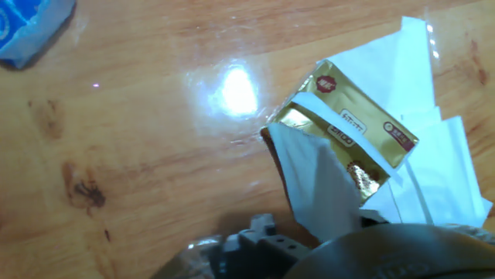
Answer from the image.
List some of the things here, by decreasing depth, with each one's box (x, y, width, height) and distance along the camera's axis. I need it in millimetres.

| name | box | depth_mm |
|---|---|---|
| white paper | [327, 17, 108, 102] | 383 |
| white paper | [401, 106, 41, 27] | 378 |
| white paper | [409, 116, 76, 110] | 374 |
| white paper | [387, 164, 47, 61] | 370 |
| white paper | [361, 183, 42, 40] | 370 |
| blue plastic package | [0, 0, 76, 68] | 326 |
| gold foil packet | [261, 60, 157, 142] | 324 |

